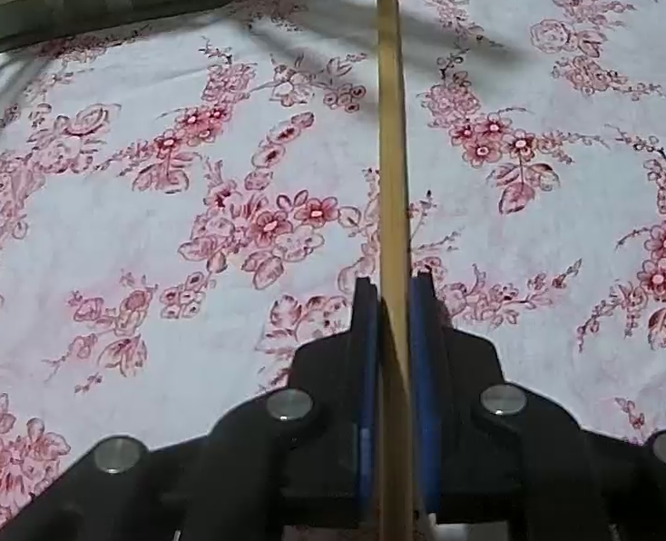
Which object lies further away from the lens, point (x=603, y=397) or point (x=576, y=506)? point (x=603, y=397)
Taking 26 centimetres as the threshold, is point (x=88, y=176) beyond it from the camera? no
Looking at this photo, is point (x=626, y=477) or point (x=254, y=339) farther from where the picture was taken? point (x=254, y=339)
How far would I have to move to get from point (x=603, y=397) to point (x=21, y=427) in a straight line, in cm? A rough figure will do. approximately 14 centimetres
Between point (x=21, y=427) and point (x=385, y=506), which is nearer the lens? point (x=385, y=506)
